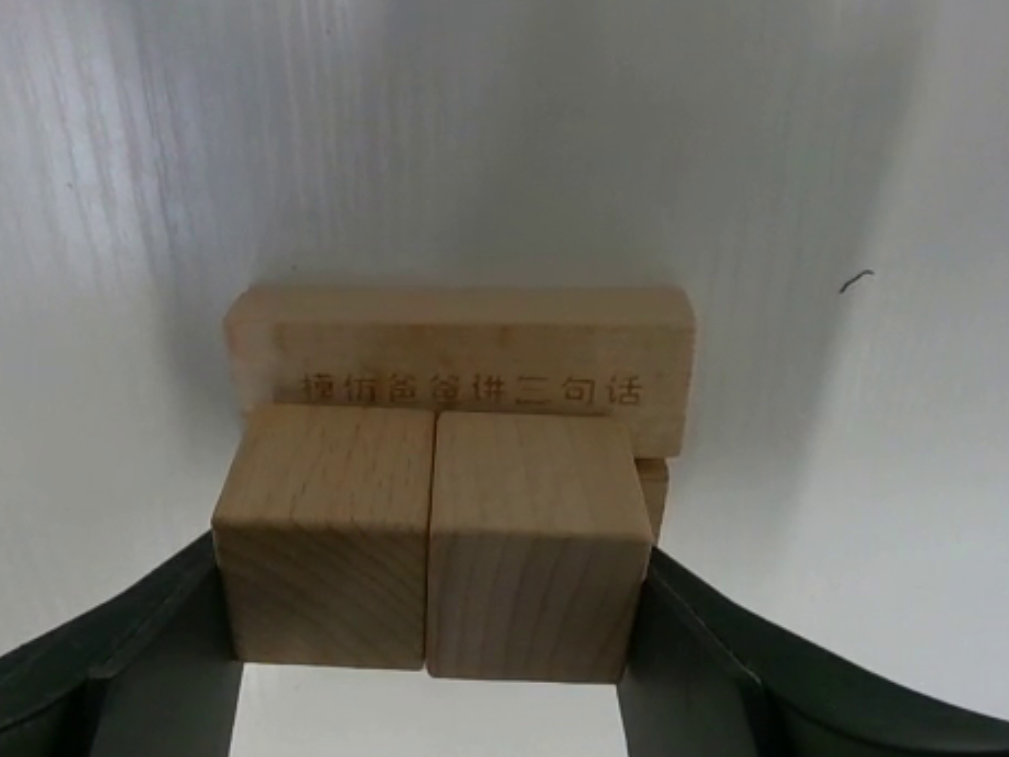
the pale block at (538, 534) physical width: 3 cm
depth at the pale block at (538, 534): 12 cm
